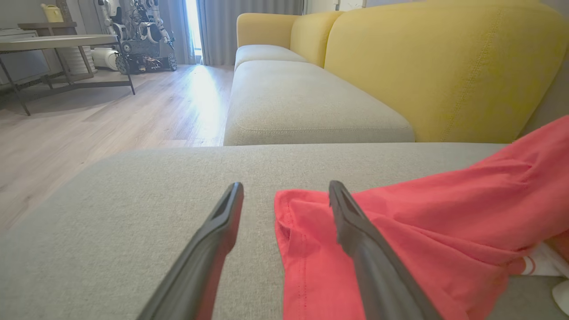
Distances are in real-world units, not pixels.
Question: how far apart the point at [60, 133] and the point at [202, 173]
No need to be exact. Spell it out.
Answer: One hundred fifty-one centimetres

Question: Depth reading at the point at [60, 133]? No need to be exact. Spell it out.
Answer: One hundred twenty-one centimetres

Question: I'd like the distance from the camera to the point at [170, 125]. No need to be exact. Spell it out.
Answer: One hundred thirty-six centimetres

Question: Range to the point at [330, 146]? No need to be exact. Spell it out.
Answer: Forty-one centimetres

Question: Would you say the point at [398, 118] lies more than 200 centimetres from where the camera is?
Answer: No

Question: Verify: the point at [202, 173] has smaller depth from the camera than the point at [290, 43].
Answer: Yes

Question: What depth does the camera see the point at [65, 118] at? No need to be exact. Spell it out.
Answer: One hundred thirty-nine centimetres

